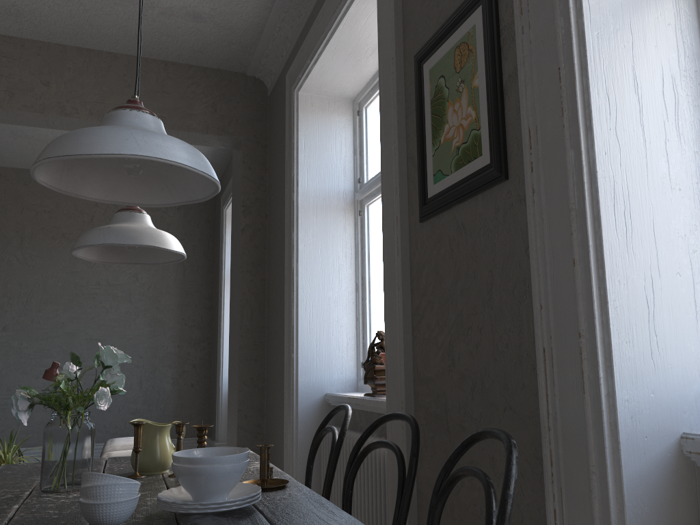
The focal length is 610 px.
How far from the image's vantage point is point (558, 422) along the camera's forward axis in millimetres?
1337

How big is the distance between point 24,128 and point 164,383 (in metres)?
3.04

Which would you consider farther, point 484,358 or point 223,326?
point 223,326

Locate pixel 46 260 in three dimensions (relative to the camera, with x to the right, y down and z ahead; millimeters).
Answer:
(-3636, -26, 6671)

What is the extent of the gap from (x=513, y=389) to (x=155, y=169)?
104cm

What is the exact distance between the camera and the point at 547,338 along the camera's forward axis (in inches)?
54.7

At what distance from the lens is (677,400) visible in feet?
4.21

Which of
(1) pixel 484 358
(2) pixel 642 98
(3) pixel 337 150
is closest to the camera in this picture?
(2) pixel 642 98

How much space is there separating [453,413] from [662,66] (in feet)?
3.59

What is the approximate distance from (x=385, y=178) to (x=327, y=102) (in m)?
1.72

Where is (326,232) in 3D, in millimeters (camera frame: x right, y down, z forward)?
(-306, -183, 3729)

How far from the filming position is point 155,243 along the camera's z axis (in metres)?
2.01

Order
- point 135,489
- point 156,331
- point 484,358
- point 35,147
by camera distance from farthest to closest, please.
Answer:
point 156,331
point 35,147
point 484,358
point 135,489

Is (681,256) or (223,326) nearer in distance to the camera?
(681,256)

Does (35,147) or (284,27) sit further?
(35,147)

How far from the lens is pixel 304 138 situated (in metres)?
3.78

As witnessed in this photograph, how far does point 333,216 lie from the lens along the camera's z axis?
12.4 feet

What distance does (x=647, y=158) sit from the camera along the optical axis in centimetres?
137

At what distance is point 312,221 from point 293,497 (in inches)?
91.5

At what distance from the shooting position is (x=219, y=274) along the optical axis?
275 inches

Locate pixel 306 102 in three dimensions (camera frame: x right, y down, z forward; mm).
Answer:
(-439, -1012, 3824)

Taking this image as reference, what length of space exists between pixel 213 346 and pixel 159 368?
639 mm

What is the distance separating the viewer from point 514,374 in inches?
61.1
